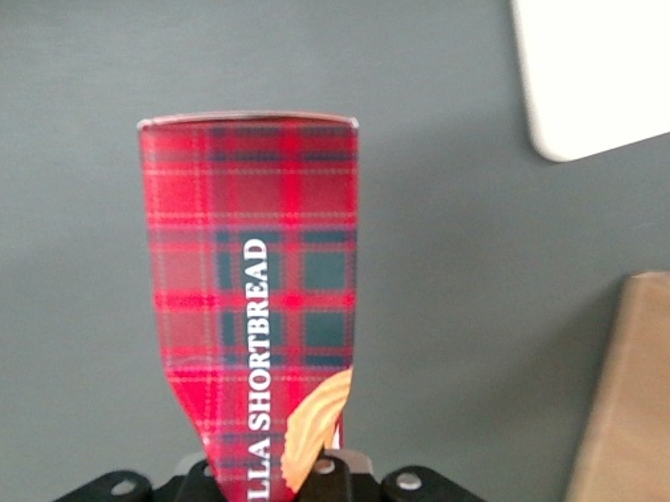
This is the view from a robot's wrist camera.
Depth to the box at pixel (251, 316), please. Round it. Say it as you would aloud. Don't guess: give 'can't see it' if it isn't shown.
Ten centimetres.
